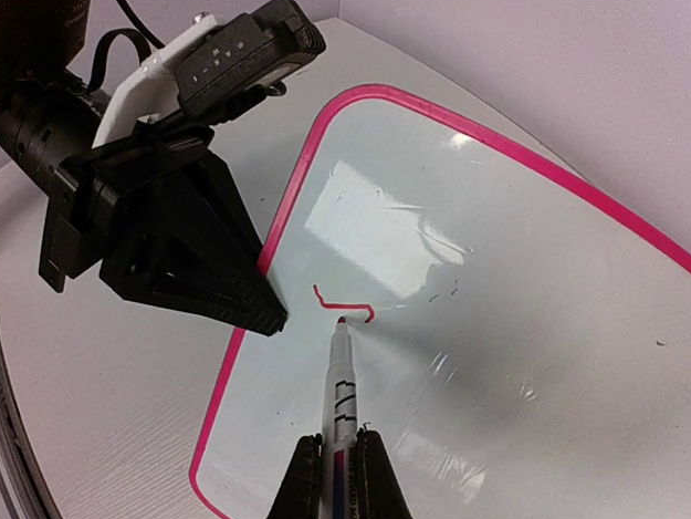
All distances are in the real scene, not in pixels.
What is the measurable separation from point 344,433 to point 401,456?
0.093 meters

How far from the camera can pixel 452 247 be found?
0.485ft

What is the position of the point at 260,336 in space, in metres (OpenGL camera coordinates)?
(-0.042, -0.038, -0.182)

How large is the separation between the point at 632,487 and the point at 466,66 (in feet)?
1.990

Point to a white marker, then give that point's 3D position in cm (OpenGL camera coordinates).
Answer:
(344,380), at (0.0, -3.9, -11.8)

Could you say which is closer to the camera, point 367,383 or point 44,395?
point 367,383

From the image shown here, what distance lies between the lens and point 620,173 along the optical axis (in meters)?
0.432

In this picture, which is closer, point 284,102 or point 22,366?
point 22,366

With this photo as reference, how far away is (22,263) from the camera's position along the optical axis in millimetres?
335

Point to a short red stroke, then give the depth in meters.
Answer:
(342,305), 0.166 meters

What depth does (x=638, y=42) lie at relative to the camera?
1.025ft

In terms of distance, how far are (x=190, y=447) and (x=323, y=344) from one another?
0.599ft

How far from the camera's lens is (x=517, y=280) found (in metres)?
0.141

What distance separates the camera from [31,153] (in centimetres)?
13.6

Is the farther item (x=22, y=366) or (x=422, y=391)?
(x=22, y=366)

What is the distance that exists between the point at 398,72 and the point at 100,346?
1.851 ft

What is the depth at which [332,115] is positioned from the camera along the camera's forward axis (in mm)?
153

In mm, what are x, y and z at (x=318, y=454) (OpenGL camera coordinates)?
(-6, -46, -82)

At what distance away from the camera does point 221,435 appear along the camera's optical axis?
0.672 feet
